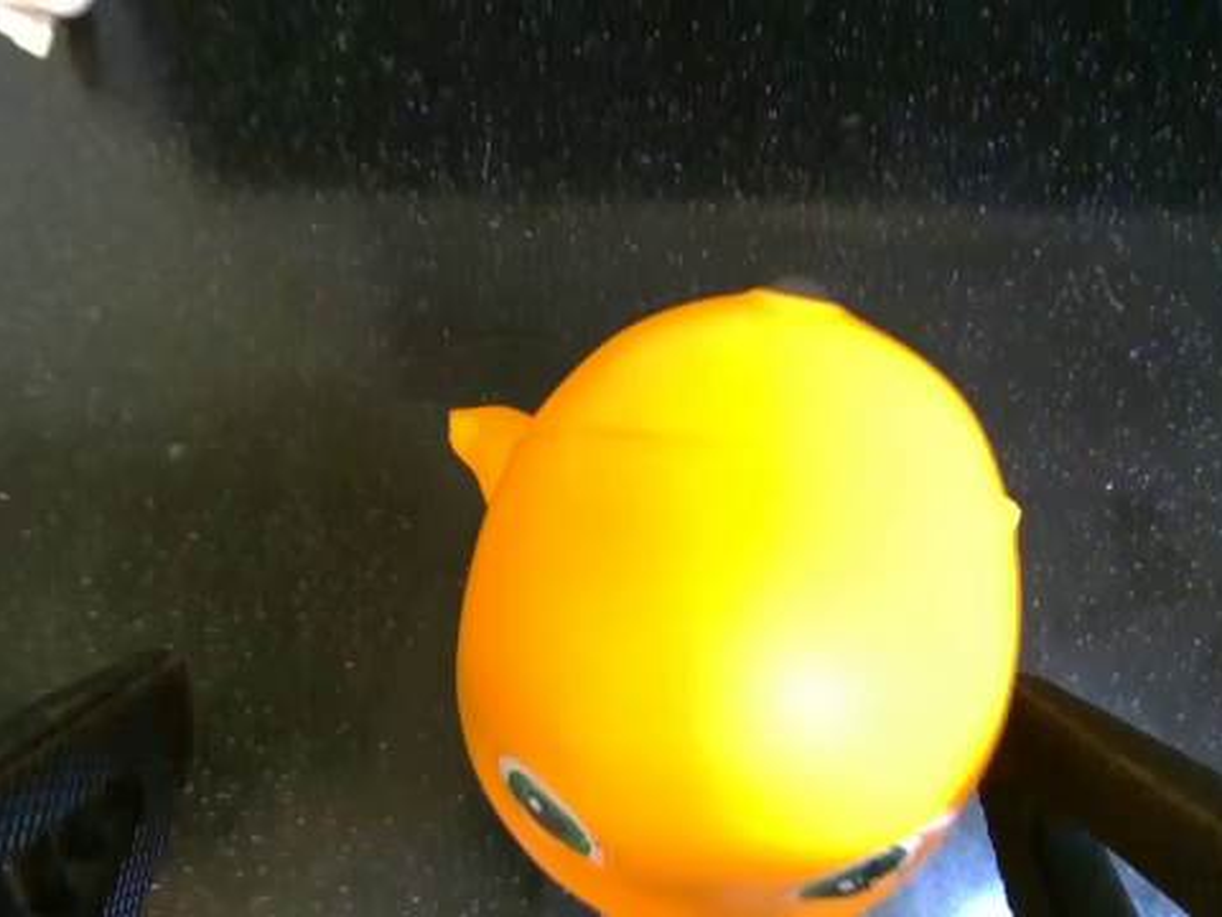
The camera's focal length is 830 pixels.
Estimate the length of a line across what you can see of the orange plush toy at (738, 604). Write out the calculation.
Actual size ≈ 5.4 cm
Edges: (464, 612), (1016, 596)
Apparent size = √((1016 - 464)² + (612 - 596)²) = 552 px
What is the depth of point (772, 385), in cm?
7.9
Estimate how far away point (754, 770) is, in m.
0.070
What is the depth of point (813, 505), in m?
0.074
